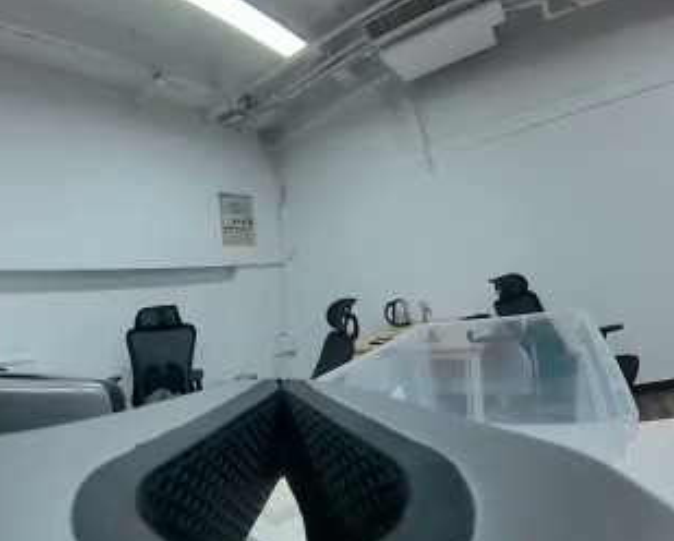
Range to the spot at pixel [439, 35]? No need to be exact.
7 ft.
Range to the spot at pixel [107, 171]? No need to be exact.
7 ft.
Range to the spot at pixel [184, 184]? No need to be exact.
9 ft.
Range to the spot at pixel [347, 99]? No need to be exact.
10 ft.
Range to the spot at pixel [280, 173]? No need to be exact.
12 ft.
